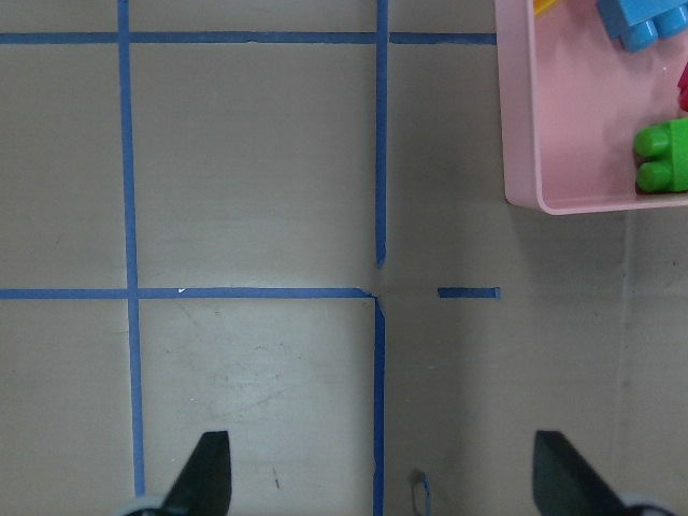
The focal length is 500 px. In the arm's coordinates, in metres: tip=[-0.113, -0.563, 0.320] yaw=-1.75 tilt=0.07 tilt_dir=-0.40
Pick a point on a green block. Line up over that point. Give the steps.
Green block: pixel (664, 156)
Spot straight below the gripper: (357, 304)
Error right in the picture ≈ 0.278 m
Error up in the picture ≈ 0.133 m
Picture right, in the arm's axes = (cos(yaw), sin(yaw)) = (cos(-1.75), sin(-1.75)) = (-0.178, -0.984)
Picture up, in the arm's axes = (-sin(yaw), cos(yaw)) = (0.984, -0.178)
Move = error right · picture right + error up · picture up = 0.278 · (-0.178, -0.984) + 0.133 · (0.984, -0.178) = (0.081, -0.297) m
Target = tip + move = (-0.113, -0.563) + (0.081, -0.297) = (-0.032, -0.860) m
Length of the move = √(0.081² + (-0.297)²) = 0.308 m
Lined up before the move (within 0.02 m)? 0.308 ≥ 0.02, so no
